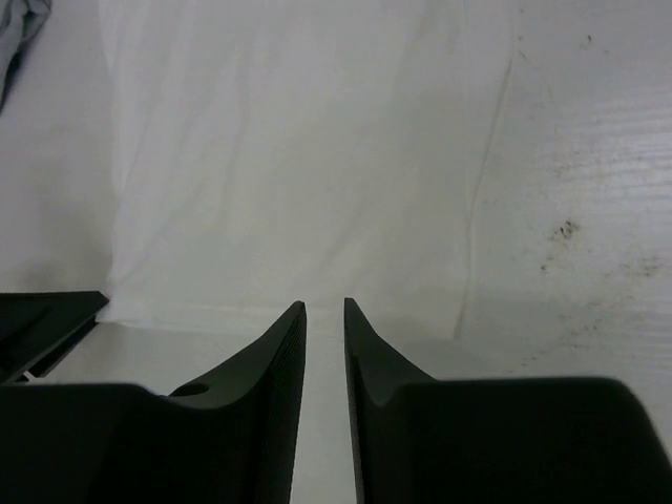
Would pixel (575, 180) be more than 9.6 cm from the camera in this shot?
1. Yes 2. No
1.
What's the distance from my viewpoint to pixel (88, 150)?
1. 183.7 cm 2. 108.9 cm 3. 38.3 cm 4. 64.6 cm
3.
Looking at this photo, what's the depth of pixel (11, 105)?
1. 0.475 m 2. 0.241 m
1.
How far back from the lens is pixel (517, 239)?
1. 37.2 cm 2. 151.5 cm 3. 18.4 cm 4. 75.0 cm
3.
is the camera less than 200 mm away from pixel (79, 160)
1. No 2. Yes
1.
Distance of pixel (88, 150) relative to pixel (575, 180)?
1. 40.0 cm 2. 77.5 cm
1.
